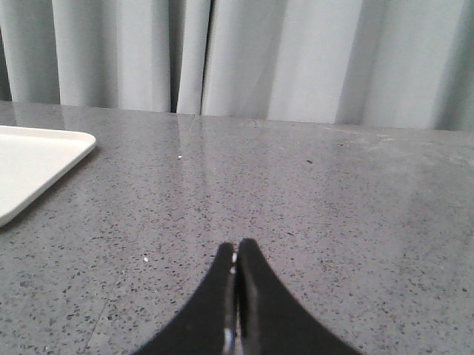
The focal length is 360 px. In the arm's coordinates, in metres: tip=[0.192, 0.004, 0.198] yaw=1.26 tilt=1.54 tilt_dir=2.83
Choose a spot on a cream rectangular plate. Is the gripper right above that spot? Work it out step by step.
Cream rectangular plate: pixel (37, 155)
Spot straight below the gripper: below the picture
Offset right in the picture ≈ -0.226 m
Offset up in the picture ≈ 0.289 m
Picture right, in the arm's axes = (cos(yaw), sin(yaw)) = (cos(1.26), sin(1.26)) = (0.306, 0.952)
Picture up, in the arm's axes = (-sin(yaw), cos(yaw)) = (-0.952, 0.306)
Move = offset right × picture right + offset up × picture up = -0.226 × (0.306, 0.952) + 0.289 × (-0.952, 0.306) = (-0.344, -0.127) m
Goal = tip + move = (0.192, 0.004) + (-0.344, -0.127) = (-0.152, -0.123) m
Distance to move = √((-0.344)² + (-0.127)²) = 0.367 m
Lined up (within 0.02 m)? 0.367 ≥ 0.02, so no
